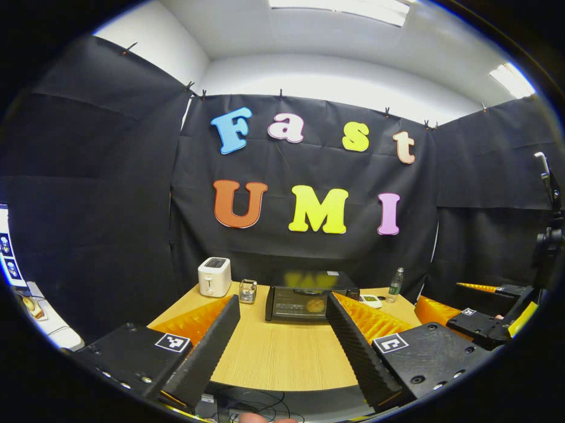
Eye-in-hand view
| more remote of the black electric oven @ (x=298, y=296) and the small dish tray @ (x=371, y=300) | the small dish tray |
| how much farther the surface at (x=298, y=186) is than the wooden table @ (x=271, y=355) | 25.5 inches |
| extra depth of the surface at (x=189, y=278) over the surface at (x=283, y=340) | 19.5 inches |
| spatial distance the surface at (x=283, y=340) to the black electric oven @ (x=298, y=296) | 7.2 inches |
